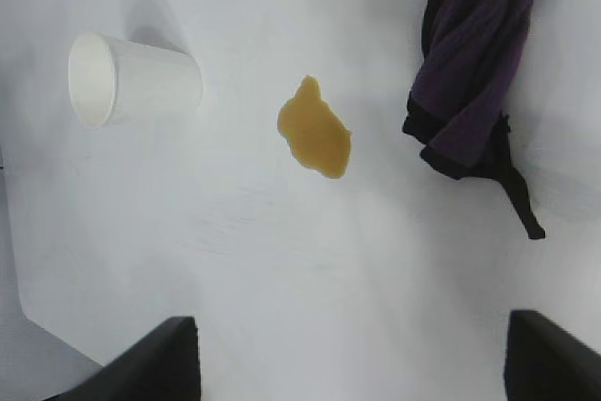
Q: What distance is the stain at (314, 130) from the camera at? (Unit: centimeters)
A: ~36.8cm
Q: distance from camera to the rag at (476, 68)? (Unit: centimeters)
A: ~26.3cm
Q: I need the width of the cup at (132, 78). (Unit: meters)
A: ~0.057m
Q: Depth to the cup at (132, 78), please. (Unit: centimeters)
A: ~38.9cm
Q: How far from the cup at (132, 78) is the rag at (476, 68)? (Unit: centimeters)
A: ~25.0cm
